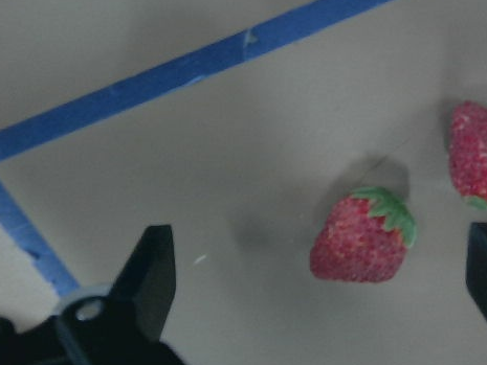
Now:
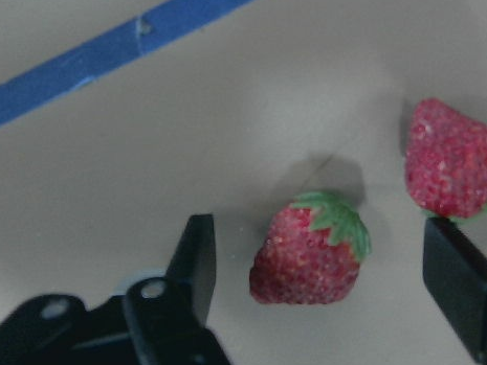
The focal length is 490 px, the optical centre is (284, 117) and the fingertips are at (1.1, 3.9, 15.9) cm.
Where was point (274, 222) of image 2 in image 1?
[335, 209]
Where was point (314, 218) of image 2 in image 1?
[372, 207]
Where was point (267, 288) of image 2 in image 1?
[327, 264]
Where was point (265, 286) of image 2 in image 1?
[325, 262]
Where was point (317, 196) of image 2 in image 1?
[373, 189]
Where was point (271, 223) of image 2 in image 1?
[332, 210]
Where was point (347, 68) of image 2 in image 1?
[407, 83]
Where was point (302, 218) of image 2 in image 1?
[361, 206]
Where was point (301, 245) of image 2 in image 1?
[360, 229]
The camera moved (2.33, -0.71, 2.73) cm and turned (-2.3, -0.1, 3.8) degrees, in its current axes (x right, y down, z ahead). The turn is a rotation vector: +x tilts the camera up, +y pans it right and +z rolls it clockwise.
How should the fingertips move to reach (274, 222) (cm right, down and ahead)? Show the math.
Same point in image 1: (335, 209)
Lens distortion: small
Corrected for the turn = (335, 209) rotated by (2.3, 0.1, -3.8) degrees = (341, 185)
Shift in x = 341 − 274 = 67 px
Pixels from centre = 341 − 284 = 57 px
Depth = (focal length × move right − pixels from centre × move ahead) / shift = (490 × 2.33 − 57 × 2.73) / 67 = (1141.7 − 155.61) / 67 = 986.09 / 67 = 14.7 cm
Right of the camera = (x − centre x) × depth / focal length = (274 − 284) × 14.7 / 490 = -0.3 cm
Down from the camera = (y − centre y) × depth / focal length = (222 − 117) × 14.7 / 490 = 3.1 cm
From the fingertips = (right, down, depth) − fingertips = (-0.3, 3.1, 14.7) − (1.1, 3.9, 15.9) = (-1.4, -0.8, -1.2) cm
Between the fingers? yes
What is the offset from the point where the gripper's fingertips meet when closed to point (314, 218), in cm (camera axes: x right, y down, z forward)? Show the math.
Same point in image 1: (372, 207)
Lens distortion: small
Corrected for the turn = (372, 207) rotated by (2.3, 0.1, -3.8) degrees = (377, 181)
Shift in x = 377 − 314 = 63 px
Pixels from centre = 377 − 284 = 93 px
Depth = (focal length × move right − pixels from centre × move ahead) / shift = (490 × 2.33 − 93 × 2.73) / 63 = (1141.7 − 253.89) / 63 = 887.81 / 63 = 14.1 cm
Right of the camera = (x − centre x) × depth / focal length = (314 − 284) × 14.1 / 490 = 0.9 cm
Down from the camera = (y − centre y) × depth / focal length = (218 − 117) × 14.1 / 490 = 2.9 cm
From the fingertips = (right, down, depth) − fingertips = (0.9, 2.9, 14.1) − (1.1, 3.9, 15.9) = (-0.2, -1.0, -1.8) cm
Between the fingers? maybe
